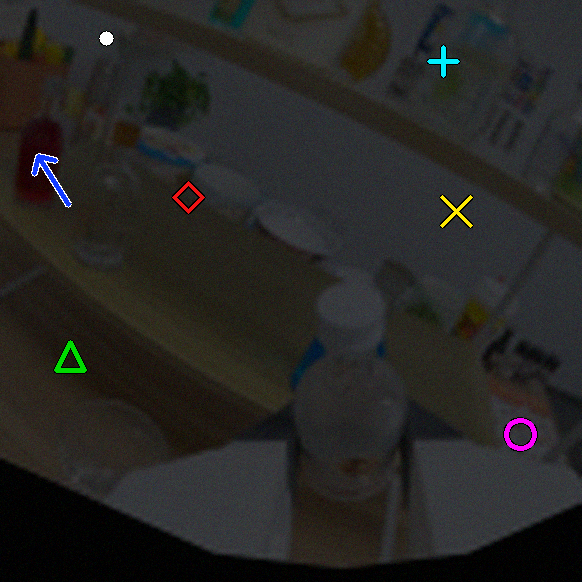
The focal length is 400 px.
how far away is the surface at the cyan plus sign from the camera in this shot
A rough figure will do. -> 0.14 m
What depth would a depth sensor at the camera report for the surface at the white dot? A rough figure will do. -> 1.09 m
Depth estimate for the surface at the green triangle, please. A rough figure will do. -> 0.36 m
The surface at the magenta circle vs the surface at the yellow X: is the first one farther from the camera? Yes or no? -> No
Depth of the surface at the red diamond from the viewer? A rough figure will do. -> 0.39 m
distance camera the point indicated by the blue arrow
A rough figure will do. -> 0.23 m
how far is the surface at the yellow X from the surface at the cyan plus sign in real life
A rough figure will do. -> 1.90 m
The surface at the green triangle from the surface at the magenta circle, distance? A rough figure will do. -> 0.63 m
